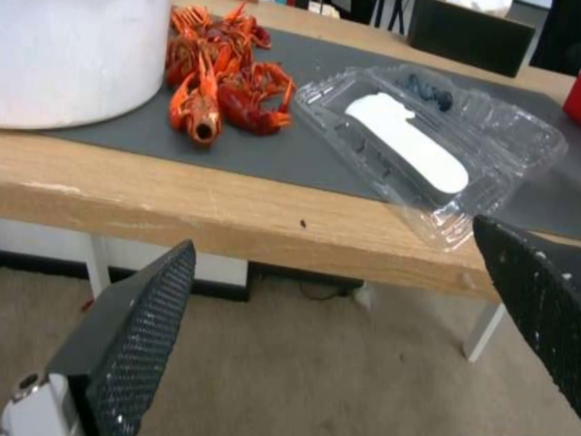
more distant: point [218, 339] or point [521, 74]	point [218, 339]
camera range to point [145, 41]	26.6 cm
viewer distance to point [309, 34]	61.3 cm
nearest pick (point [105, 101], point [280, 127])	point [105, 101]
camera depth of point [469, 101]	38.1 cm
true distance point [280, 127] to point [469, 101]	23.5 cm
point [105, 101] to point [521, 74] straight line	81.2 cm
